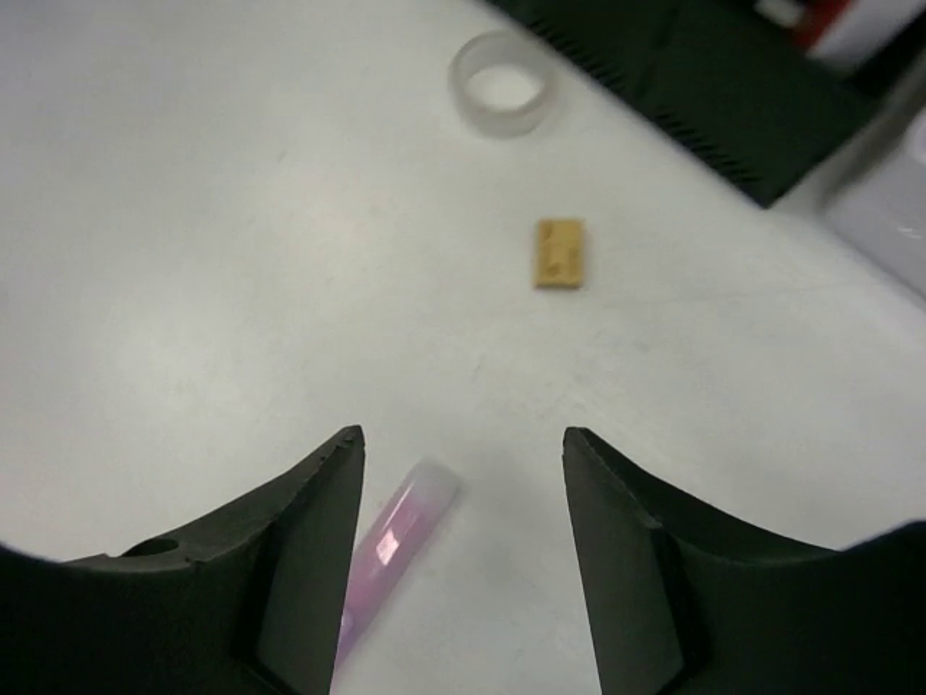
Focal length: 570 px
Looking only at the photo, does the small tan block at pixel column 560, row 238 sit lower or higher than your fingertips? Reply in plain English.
The small tan block at pixel column 560, row 238 is higher in the photo.
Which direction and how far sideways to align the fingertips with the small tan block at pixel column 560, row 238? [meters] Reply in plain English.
Probably 0.047 meters right.
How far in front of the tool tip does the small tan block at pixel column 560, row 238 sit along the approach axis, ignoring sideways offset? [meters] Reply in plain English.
The small tan block at pixel column 560, row 238: 0.141 meters.
